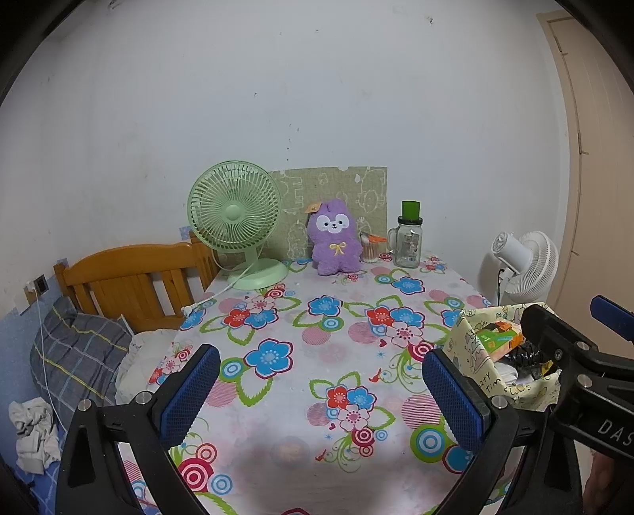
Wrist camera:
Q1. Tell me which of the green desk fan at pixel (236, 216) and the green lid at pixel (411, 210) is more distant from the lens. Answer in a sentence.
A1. Of the green desk fan at pixel (236, 216) and the green lid at pixel (411, 210), the camera is farther from the green lid.

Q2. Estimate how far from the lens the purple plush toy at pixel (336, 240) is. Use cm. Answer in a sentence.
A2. Seen from the camera, the purple plush toy at pixel (336, 240) lies at a depth of 64.5 centimetres.

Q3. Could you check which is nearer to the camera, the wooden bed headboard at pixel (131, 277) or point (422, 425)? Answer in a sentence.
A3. Between the wooden bed headboard at pixel (131, 277) and point (422, 425), the lens is nearest to point (422, 425).

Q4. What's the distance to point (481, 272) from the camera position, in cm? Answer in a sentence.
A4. Point (481, 272) has a depth from the camera of 86.4 centimetres.

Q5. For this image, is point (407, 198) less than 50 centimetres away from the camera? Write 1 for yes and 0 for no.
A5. 0

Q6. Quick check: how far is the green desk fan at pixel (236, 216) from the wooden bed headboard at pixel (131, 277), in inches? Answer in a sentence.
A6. The 3D distance between the green desk fan at pixel (236, 216) and the wooden bed headboard at pixel (131, 277) comes to 23.4 inches.

